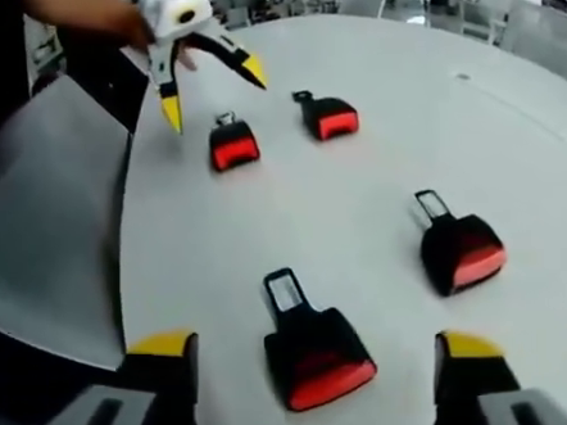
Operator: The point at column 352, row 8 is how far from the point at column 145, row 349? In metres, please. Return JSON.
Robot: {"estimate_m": 1.920}
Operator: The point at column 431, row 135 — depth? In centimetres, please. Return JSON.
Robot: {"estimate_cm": 27.3}
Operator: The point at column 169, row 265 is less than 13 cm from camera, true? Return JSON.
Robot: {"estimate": false}
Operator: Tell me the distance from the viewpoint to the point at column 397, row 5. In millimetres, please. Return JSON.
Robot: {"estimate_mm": 3912}
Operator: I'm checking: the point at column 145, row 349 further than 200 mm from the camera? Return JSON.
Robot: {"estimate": false}
